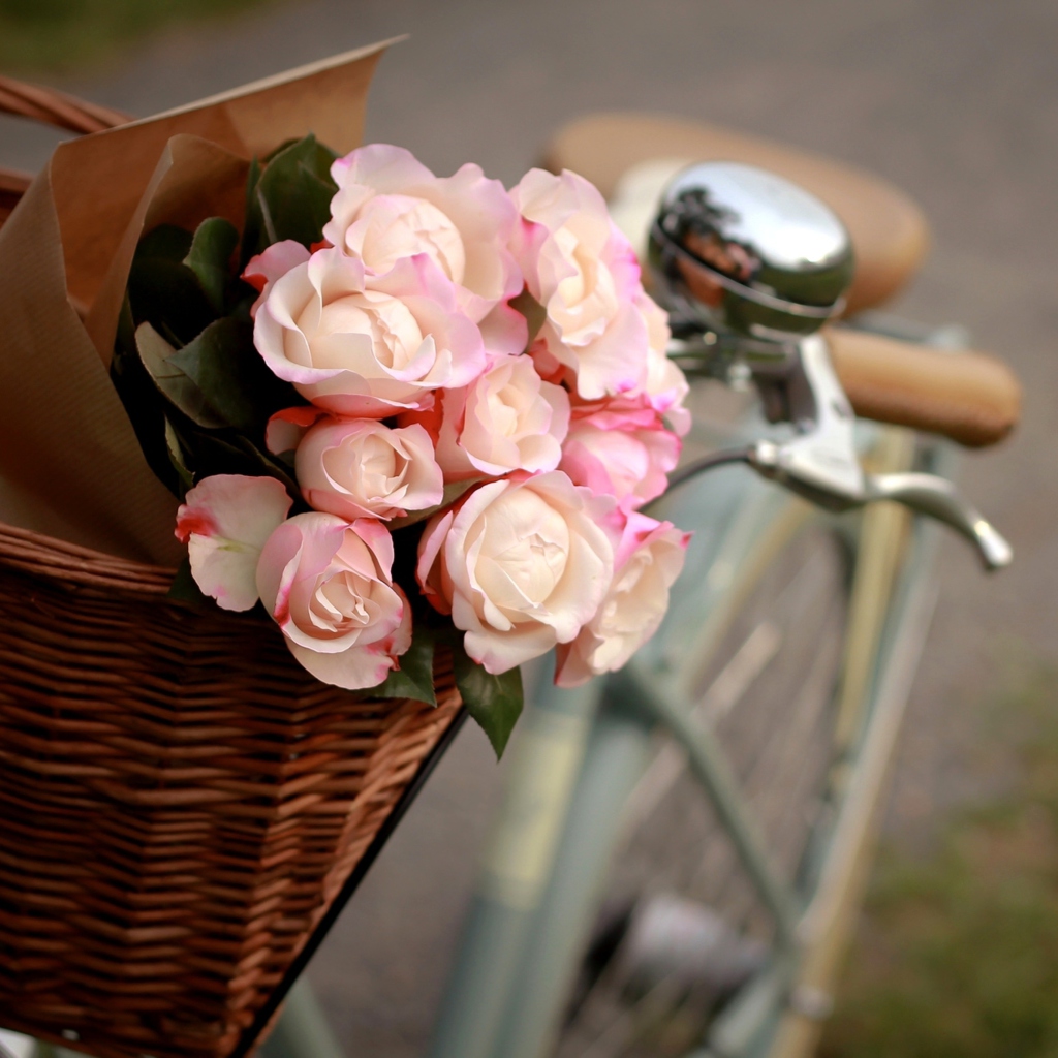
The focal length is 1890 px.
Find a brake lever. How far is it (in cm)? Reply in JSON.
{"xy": [840, 464], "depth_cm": 79.6}
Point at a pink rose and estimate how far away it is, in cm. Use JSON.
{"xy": [365, 333], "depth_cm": 57.6}
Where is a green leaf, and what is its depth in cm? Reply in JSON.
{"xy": [216, 376], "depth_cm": 58.8}
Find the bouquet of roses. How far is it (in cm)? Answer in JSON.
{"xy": [411, 419], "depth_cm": 60.4}
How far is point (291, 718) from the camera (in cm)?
61.7
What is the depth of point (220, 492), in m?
0.579
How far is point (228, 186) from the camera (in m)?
0.636
